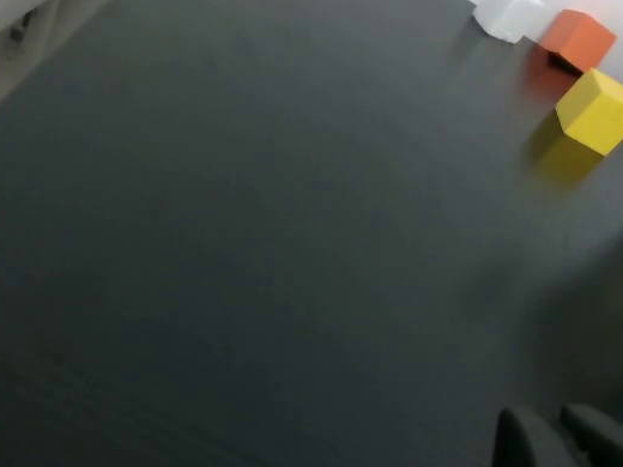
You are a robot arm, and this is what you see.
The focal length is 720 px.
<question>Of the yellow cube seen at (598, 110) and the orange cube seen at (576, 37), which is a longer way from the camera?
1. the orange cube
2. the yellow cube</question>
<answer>1</answer>
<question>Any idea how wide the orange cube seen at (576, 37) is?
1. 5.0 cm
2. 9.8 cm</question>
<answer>1</answer>
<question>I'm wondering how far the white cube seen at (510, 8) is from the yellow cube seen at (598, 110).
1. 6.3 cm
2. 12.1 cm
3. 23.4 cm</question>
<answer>2</answer>
